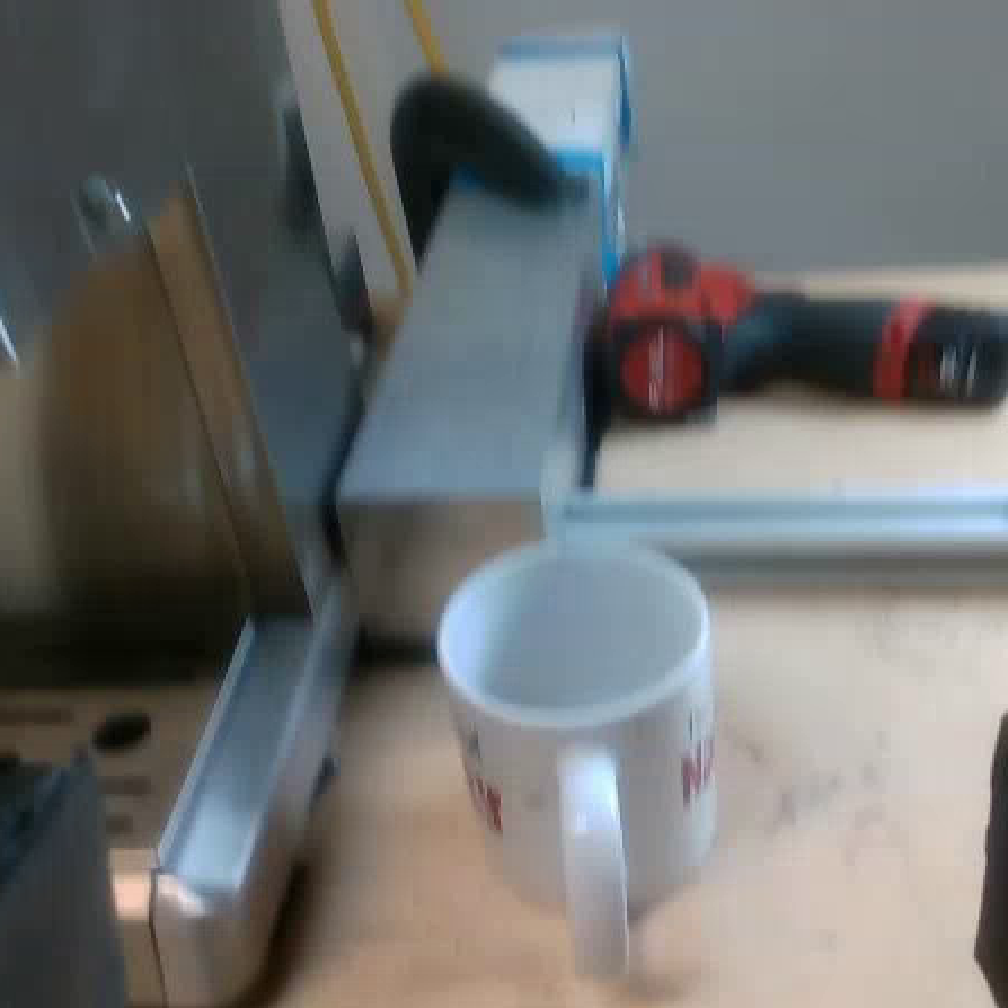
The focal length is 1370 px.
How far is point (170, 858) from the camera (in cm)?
40.3
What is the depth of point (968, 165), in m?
1.247
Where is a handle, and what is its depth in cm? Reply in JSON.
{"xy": [594, 855], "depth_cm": 36.7}
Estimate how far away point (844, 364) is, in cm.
63.1
